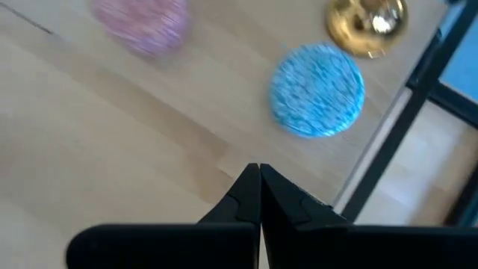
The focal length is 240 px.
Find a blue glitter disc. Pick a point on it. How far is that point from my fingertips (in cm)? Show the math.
Where the fingertips would meet: at (261, 174), depth: about 10.9 cm
Blue glitter disc: at (317, 87), depth: about 16.2 cm
Forward = object depth - fingertip depth = 16.2 - 10.9 = 5.3 cm
Right of the fingertips: about 4.3 cm
Down from the fingertips: about -4.9 cm
Total distance = sqrt(forward^2 + right^2 + down^2) = sqrt(5.3^2 + 4.3^2 + (-4.9)^2) = 8.4 cm
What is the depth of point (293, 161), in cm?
19.7
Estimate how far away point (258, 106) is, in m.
0.20
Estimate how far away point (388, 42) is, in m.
0.19
